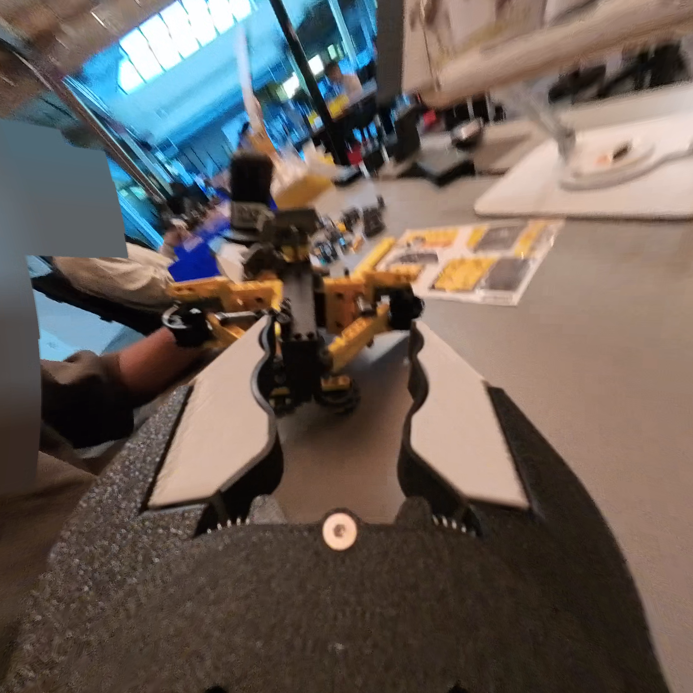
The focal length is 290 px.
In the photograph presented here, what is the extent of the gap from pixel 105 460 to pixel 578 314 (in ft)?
1.60

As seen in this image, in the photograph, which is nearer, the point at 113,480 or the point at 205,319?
the point at 113,480

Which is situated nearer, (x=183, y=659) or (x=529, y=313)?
(x=183, y=659)

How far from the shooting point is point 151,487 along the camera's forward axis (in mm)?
63

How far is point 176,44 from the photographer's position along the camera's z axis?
176.84 inches

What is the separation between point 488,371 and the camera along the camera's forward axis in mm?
213

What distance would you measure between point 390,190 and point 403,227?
19.2 cm

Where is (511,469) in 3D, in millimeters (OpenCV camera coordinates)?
(38, 28, 67)

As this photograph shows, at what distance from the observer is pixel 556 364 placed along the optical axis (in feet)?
0.63

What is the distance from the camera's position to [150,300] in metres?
1.11

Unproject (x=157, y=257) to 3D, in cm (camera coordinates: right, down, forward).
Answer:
(-78.7, -37.2, 121.2)

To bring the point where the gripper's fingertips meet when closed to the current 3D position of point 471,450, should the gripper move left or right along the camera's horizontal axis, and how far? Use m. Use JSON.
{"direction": "right", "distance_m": 0.031}

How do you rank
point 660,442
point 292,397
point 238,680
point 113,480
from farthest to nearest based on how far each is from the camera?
1. point 292,397
2. point 660,442
3. point 113,480
4. point 238,680

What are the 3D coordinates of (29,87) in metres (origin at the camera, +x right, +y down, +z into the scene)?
(-4.321, -3.530, 3.958)

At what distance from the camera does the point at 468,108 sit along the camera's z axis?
7.199ft

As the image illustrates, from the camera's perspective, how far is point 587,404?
16.9 cm

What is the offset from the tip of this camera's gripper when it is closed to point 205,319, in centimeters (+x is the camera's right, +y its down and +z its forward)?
(-11.0, -0.6, 7.5)

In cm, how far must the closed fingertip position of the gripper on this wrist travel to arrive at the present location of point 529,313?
16.4

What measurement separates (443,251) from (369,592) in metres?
0.36

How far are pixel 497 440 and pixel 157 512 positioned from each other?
78 millimetres

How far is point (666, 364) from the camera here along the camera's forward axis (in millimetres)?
163

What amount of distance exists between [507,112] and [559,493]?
2268 mm

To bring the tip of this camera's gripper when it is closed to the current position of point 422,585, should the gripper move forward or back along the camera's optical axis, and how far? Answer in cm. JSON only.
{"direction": "back", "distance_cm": 10.7}

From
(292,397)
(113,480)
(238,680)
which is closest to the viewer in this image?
(238,680)

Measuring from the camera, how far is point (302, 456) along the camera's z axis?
24.0 centimetres

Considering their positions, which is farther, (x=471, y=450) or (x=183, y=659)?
(x=471, y=450)

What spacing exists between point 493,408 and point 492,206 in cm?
36.0
